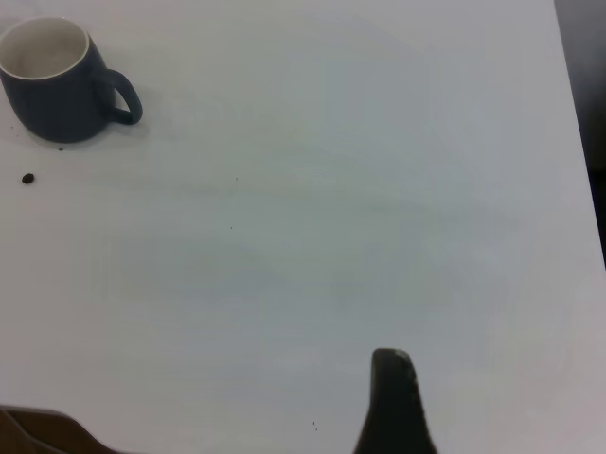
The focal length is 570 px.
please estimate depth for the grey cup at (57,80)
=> 48.4 cm
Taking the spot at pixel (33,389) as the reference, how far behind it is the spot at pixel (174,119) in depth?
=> 13.0 cm
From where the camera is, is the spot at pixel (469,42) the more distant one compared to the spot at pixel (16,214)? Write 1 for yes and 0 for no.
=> 1
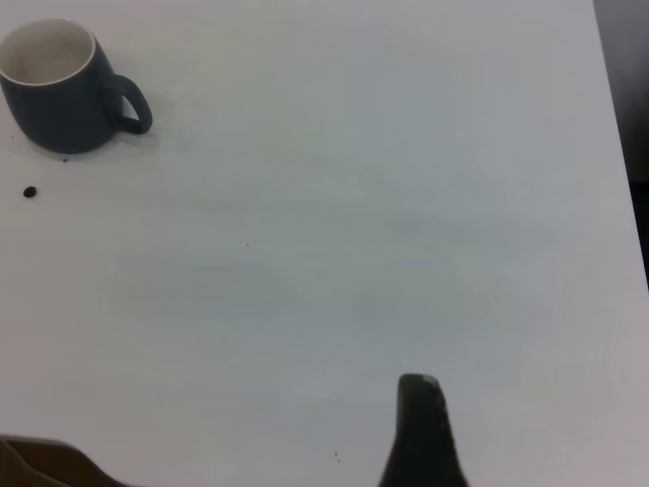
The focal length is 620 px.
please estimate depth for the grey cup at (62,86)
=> 48.4 cm
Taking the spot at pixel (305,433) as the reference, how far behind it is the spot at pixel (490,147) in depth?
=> 13.0 cm
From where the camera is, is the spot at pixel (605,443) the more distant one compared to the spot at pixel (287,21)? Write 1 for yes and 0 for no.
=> 0
